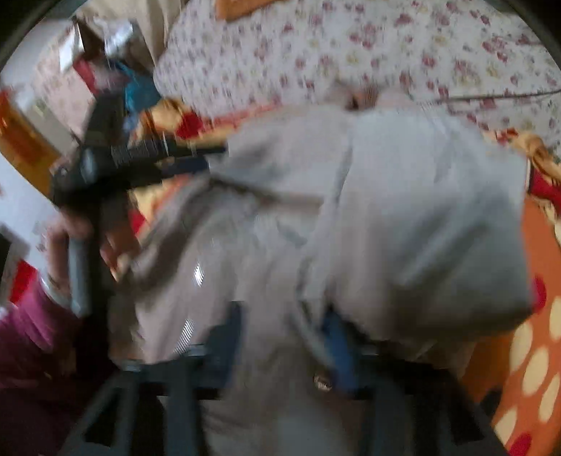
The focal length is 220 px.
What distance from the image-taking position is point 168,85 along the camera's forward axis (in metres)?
0.705

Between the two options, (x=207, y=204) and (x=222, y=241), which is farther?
(x=207, y=204)

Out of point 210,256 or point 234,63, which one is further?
point 234,63

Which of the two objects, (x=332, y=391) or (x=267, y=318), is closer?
(x=332, y=391)

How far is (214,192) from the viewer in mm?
288

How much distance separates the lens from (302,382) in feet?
0.412

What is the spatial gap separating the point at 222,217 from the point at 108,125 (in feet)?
0.510

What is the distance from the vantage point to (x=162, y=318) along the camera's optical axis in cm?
18.9

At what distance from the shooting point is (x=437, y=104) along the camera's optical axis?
26.0 centimetres

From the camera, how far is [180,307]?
0.184 metres

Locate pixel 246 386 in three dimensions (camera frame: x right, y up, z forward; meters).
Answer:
(-0.027, -0.120, 0.137)

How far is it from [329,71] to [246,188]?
0.313 meters

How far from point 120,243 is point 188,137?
56.0 cm

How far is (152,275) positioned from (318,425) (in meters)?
0.261

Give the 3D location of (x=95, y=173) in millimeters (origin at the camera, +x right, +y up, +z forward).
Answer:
(-150, 50, 131)

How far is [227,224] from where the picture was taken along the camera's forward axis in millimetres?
221

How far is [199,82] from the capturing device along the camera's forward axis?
595 millimetres

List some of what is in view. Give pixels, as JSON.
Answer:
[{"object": "jacket", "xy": [404, 212]}, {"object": "quilt", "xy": [386, 42]}, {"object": "dotted orange blanket", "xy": [541, 338]}]
